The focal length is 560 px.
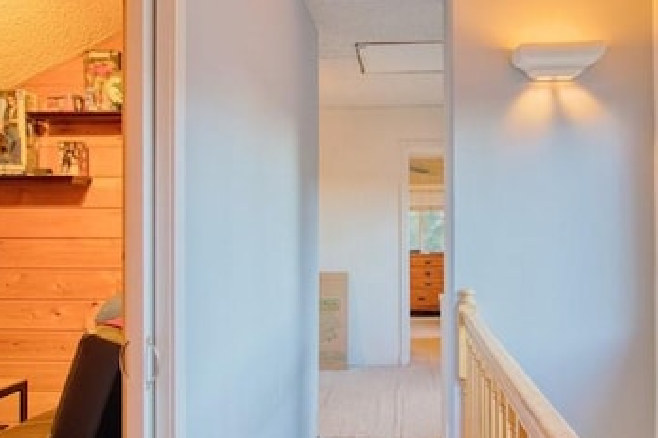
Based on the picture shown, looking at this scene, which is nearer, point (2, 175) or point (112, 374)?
point (112, 374)

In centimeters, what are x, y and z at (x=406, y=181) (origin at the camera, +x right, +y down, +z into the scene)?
(77, -36, 538)

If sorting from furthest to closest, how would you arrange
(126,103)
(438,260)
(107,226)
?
1. (438,260)
2. (107,226)
3. (126,103)

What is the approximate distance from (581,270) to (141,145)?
2.00 metres

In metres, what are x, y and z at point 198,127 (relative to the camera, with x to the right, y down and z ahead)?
(-0.34, -0.24, 1.56)

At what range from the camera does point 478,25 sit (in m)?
2.57

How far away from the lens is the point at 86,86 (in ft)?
9.74

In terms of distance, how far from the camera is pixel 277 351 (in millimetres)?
2427

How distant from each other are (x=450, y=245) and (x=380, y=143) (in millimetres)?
2884

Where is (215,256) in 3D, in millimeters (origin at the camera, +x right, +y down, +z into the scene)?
(-321, 113, 1658)

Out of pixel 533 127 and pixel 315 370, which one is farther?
pixel 315 370

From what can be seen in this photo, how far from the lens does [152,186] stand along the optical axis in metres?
1.38

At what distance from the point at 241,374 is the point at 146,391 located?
0.59m

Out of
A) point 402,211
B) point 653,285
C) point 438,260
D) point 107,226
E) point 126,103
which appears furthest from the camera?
point 438,260

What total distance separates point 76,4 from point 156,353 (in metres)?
1.91

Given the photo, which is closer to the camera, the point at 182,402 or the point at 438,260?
the point at 182,402

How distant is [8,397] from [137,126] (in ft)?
7.17

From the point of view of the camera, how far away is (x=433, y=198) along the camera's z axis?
9356 mm

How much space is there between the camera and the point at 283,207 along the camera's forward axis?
2.58m

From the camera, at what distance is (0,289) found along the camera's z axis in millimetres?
2959

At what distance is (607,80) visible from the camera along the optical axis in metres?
2.51

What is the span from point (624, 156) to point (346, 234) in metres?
3.17

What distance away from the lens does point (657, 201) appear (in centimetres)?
243
